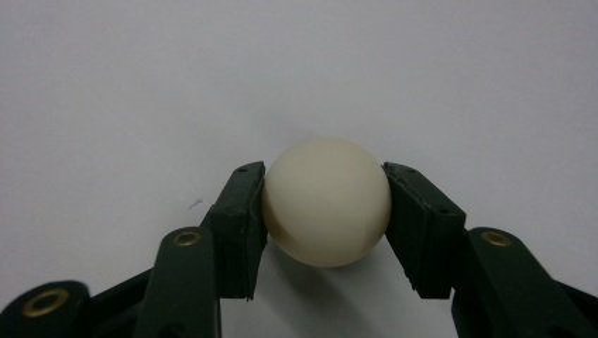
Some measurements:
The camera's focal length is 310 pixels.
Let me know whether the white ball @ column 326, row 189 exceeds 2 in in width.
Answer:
no
